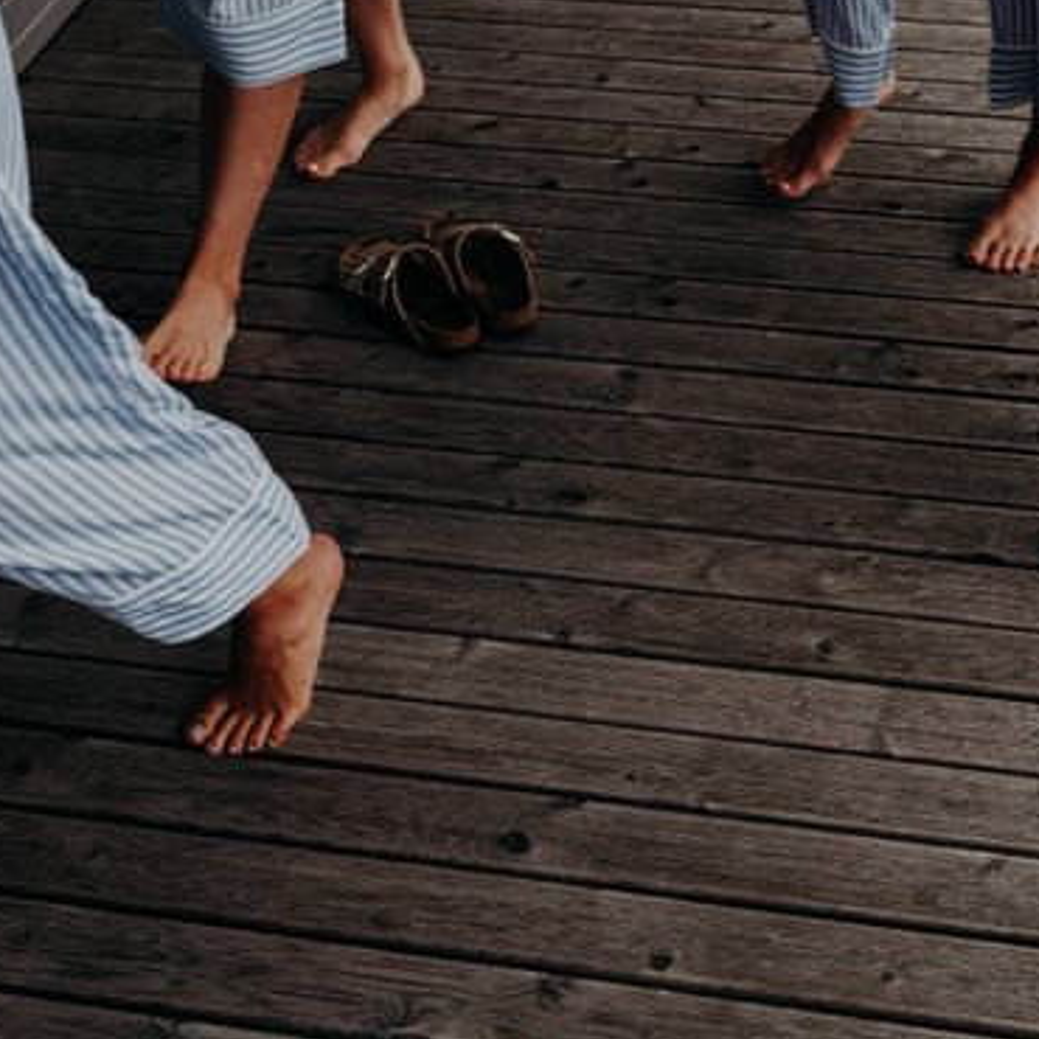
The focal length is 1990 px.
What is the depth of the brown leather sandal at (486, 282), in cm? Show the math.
Edges: (456, 220), (525, 331)
Physical span ≈ 16.1 cm
Apparent span = √((525 - 456)² + (331 - 220)²) = 131 px
Depth = focal length × physical span / apparent span = 1990 × 16.1 / 131 = 244.6 cm
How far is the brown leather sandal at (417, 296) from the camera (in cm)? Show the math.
Edges: (345, 251), (479, 342)
Physical span ≈ 19.8 cm
Apparent span = √((479 - 345)² + (342 - 251)²) = 162 px
Depth = focal length × physical span / apparent span = 1990 × 19.8 / 162 = 243.2 cm
